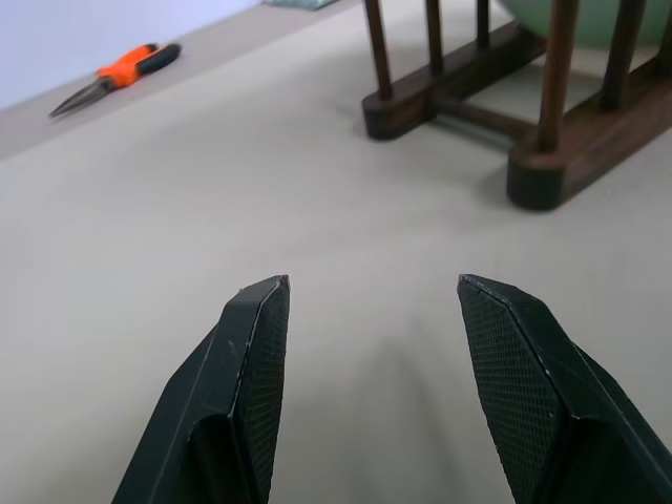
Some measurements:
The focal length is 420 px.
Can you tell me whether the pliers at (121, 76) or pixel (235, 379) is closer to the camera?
Pixel (235, 379)
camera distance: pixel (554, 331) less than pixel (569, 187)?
Yep
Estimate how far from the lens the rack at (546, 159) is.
0.150 metres
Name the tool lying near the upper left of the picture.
Pliers with orange and black handles
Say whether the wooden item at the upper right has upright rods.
Yes, it has several upright wooden rods.
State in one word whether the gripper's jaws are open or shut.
Open
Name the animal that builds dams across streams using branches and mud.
The beaver
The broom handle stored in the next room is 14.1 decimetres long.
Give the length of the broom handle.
14.1 decimetres
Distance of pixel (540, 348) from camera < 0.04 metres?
Nope
